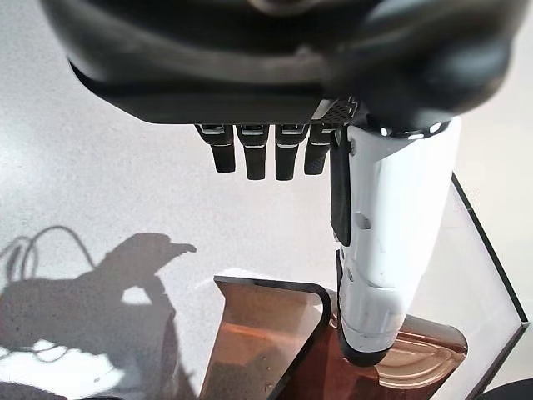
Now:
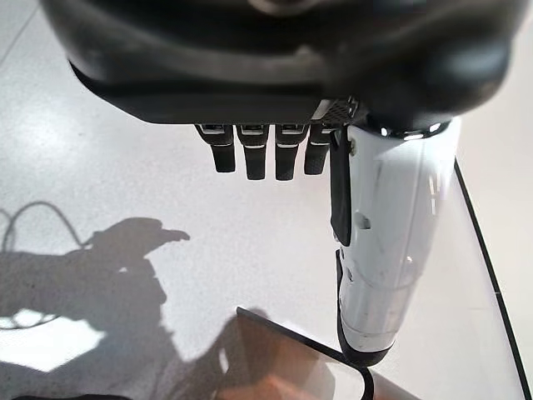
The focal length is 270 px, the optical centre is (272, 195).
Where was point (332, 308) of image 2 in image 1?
[312, 256]
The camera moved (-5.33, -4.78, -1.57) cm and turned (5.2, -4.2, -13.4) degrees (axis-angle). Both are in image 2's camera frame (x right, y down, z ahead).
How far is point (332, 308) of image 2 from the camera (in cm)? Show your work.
Same point in image 1: (312, 256)
Lens distortion: small
With the camera's turn undone = (312, 256) rotated by (-5.2, 4.2, 13.4) degrees = (315, 293)
Disparity in x = 315 − 332 = -17 px
Pixels from centre = 315 − 272 = 43 px
Depth = (focal length × move right − pixels from centre × move ahead) ÷ disparity = (270 × (-5.33) − 43 × (-1.57)) ÷ (-17) = (-1439.1 − (-67.51)) ÷ (-17) = -1371.59 ÷ (-17) = 80.7 cm
